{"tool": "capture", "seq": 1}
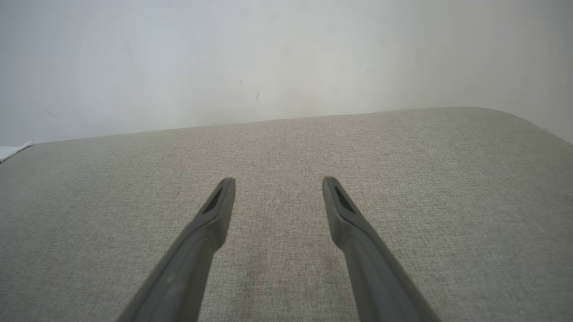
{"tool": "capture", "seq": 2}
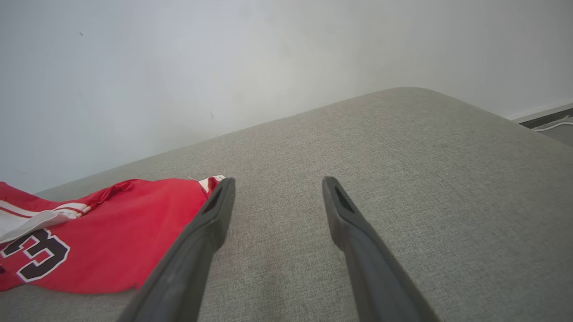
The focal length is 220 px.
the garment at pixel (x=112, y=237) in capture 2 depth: 20.0 cm
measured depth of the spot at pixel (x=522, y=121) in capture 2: 66.9 cm
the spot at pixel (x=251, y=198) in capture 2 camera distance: 22.9 cm
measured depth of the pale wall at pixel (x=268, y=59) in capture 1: 45.2 cm
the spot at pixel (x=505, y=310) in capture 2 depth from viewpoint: 11.6 cm
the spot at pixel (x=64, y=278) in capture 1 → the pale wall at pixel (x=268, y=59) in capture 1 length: 43.8 cm
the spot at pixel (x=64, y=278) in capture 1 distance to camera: 15.2 cm
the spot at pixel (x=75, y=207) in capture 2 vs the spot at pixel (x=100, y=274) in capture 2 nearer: the spot at pixel (x=100, y=274) in capture 2
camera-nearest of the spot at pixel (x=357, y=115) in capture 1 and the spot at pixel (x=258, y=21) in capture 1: the spot at pixel (x=357, y=115) in capture 1
